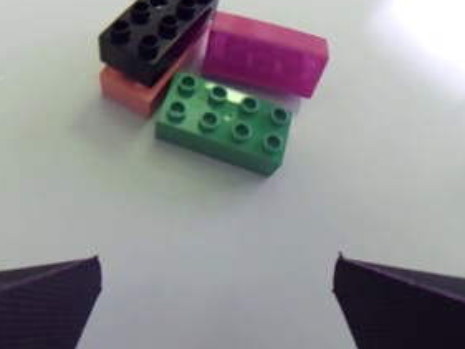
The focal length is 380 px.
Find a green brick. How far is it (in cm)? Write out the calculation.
Pixel: (225, 124)
Edges: (164, 102), (284, 144)
Apparent span = √((284 − 164)² + (144 − 102)²) = 127 px
True span ≈ 6.2 cm
Depth = focal length × true span / apparent span = 380 × 6.2 / 127 = 18.6 cm
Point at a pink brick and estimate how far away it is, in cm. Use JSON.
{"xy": [262, 55], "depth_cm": 19.0}
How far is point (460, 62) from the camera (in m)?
0.267
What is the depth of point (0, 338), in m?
0.059
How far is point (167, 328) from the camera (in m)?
0.161
